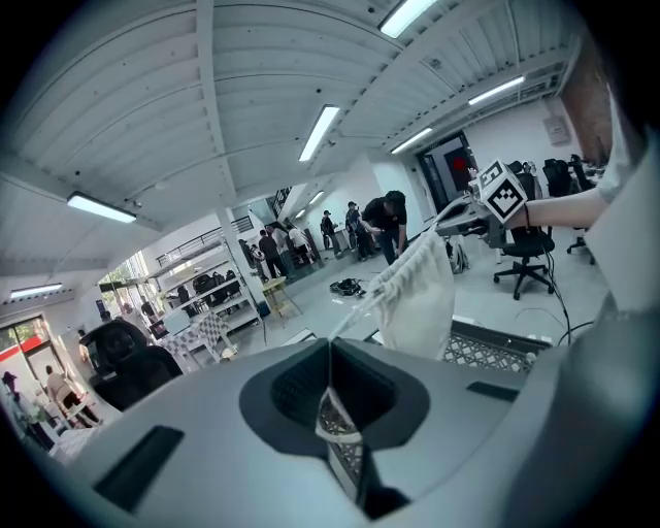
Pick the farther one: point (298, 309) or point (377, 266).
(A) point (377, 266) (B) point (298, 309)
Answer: A
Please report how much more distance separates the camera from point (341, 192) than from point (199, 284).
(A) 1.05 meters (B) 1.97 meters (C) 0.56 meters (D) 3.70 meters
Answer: B
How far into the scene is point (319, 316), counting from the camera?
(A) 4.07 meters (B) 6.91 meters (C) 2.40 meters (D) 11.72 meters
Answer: C
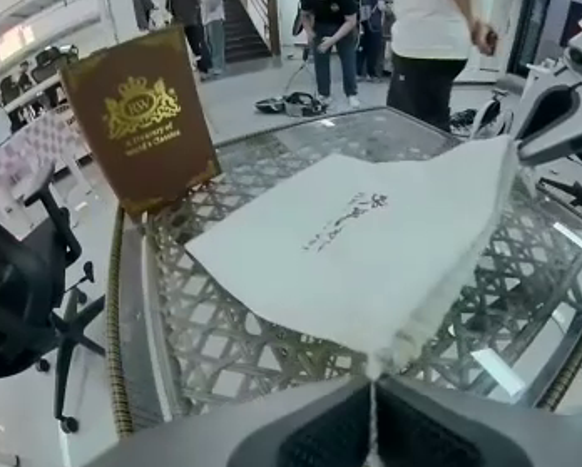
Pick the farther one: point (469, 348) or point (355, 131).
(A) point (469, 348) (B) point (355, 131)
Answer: B
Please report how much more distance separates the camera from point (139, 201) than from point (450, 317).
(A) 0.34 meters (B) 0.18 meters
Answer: B
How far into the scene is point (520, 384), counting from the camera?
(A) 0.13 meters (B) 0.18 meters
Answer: A
